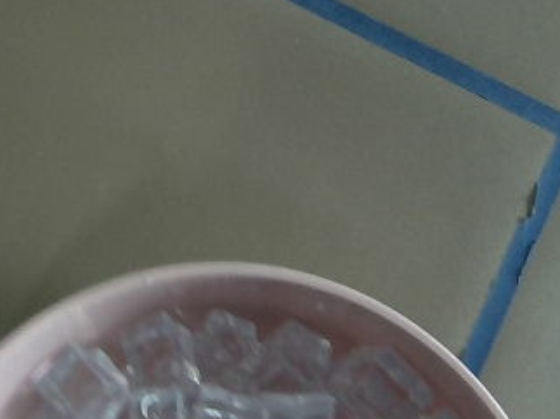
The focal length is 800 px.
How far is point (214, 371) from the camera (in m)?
0.28
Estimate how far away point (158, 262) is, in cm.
34.0
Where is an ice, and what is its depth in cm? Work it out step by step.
Pixel: (84, 385)
Endpoints: (58, 360), (115, 417)
Span in pixels = sqrt((115 - 58)^2 + (417 - 360)^2) = 81 px
Actual span ≈ 2.8 cm
Distance from the camera = focal length * actual span / span in pixels = 800 * 2.8 / 81 = 27.7 cm
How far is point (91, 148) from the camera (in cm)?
34.5
